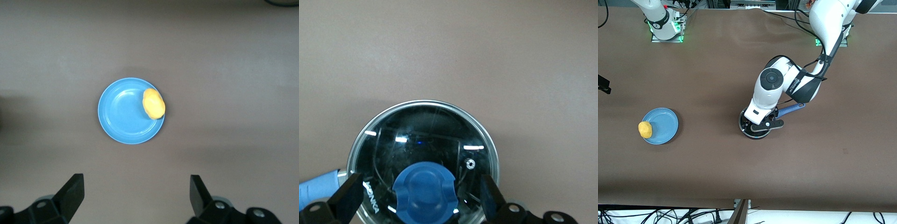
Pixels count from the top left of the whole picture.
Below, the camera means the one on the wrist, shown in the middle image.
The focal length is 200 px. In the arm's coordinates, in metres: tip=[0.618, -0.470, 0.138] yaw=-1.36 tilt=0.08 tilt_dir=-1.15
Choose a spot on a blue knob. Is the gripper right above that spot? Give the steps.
Blue knob: pixel (425, 193)
Where the gripper would land: (422, 171)
Offset right in the picture ≈ 0.002 m
Offset up in the picture ≈ -0.020 m
Picture right, in the arm's axes = (cos(yaw), sin(yaw)) = (cos(-1.36), sin(-1.36)) = (0.209, -0.978)
Picture up, in the arm's axes = (-sin(yaw), cos(yaw)) = (0.978, 0.209)
Move = offset right × picture right + offset up × picture up = 0.002 × (0.209, -0.978) + (-0.020) × (0.978, 0.209) = (-0.019, -0.006) m
New position = tip + move = (0.618, -0.470) + (-0.019, -0.006) = (0.599, -0.476) m
Distance to move = √((-0.019)² + (-0.006)²) = 0.01992 m
Lined up (within 0.02 m)? 0.01992 < 0.02, so yes
